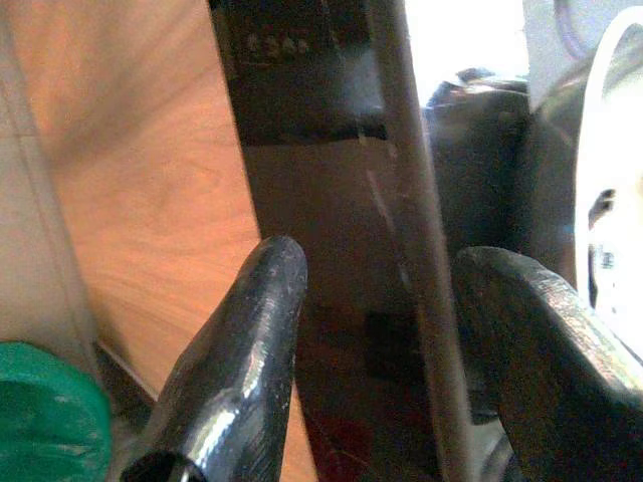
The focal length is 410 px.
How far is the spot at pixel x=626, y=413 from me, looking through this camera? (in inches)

2.1 inches

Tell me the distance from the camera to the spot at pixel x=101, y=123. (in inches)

17.9 inches

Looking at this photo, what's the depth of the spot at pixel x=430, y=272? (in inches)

5.2 inches

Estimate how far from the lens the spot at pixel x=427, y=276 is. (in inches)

5.3 inches

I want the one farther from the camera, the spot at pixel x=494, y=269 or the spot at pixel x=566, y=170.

the spot at pixel x=566, y=170

